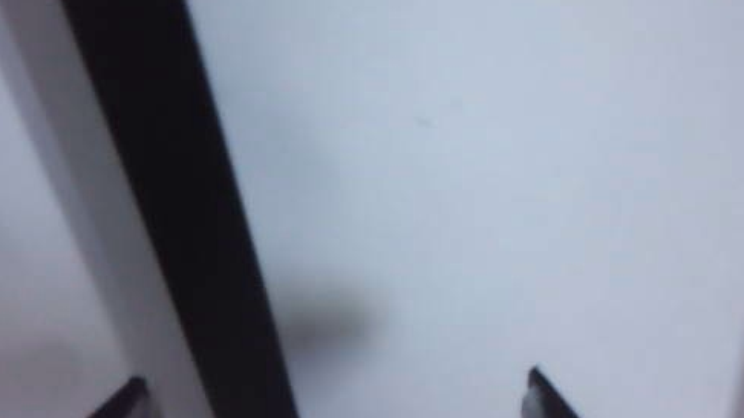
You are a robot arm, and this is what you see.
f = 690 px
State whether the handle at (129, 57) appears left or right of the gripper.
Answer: Left
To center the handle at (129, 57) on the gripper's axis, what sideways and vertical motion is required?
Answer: Left: 3.0 cm / up: 3.9 cm
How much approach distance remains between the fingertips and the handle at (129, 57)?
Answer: Approximately 2.6 cm
